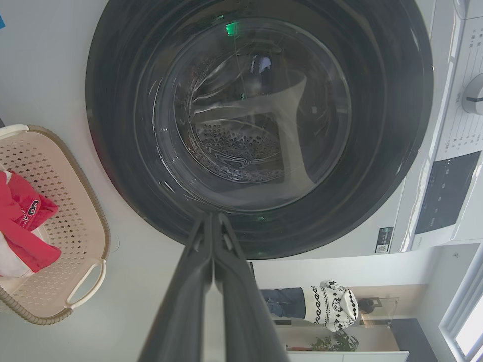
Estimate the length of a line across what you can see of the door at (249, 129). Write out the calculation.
True span ≈ 43.5 cm
Edge pixels: (90, 129), (425, 129)
Span in pixels = 425 - 90 = 335 px
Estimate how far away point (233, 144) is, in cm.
41.8
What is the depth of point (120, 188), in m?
0.397
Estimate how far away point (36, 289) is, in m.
0.393
